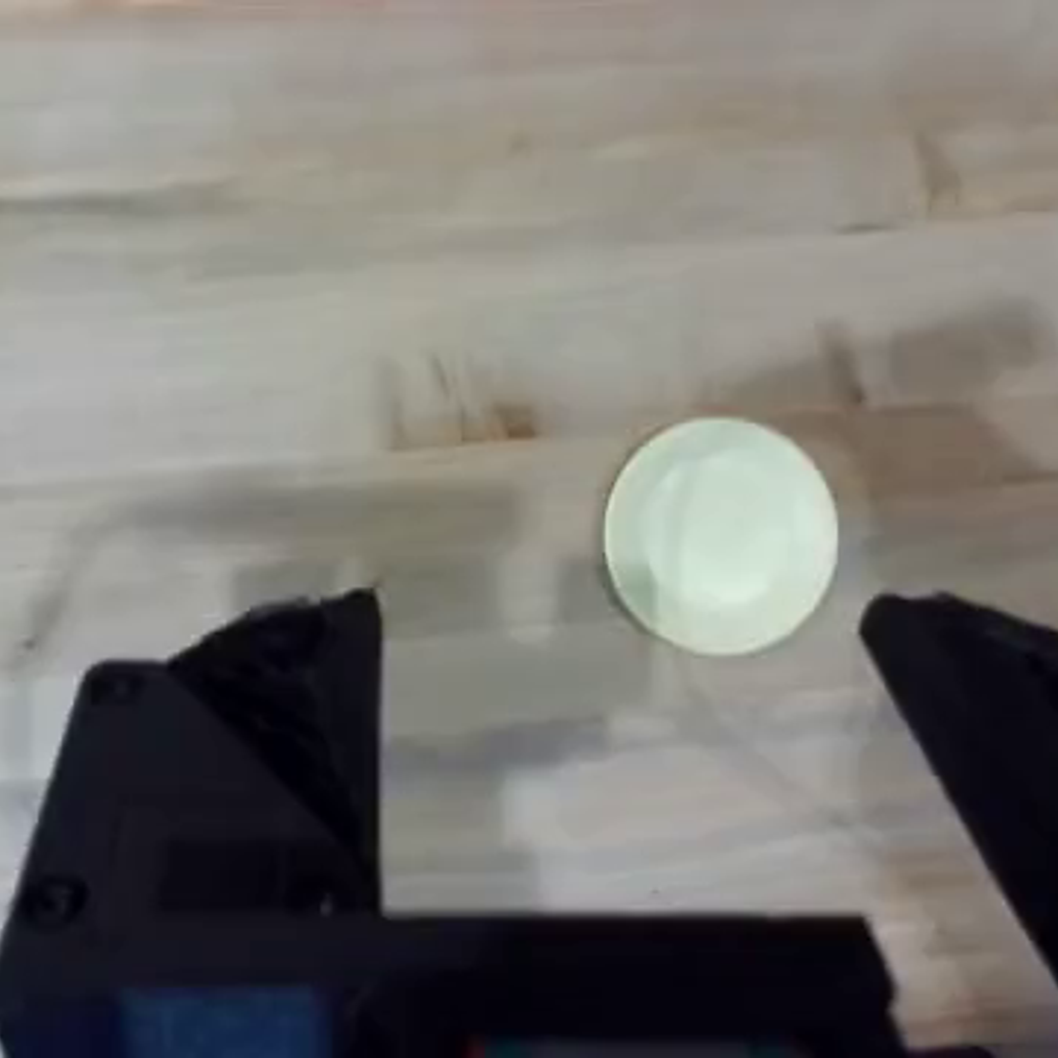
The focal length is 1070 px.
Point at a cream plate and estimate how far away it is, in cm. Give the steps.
Pixel: (718, 536)
Edge pixels: (601, 536), (839, 536)
Span in the image = 839 - 601 = 238 px
Real span ~ 11.7 cm
Depth = focal length * real span / span in the image = 1070 * 11.7 / 238 = 52.6 cm
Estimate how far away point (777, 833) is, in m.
0.521
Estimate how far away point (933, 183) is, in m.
0.537
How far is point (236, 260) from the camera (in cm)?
51.4
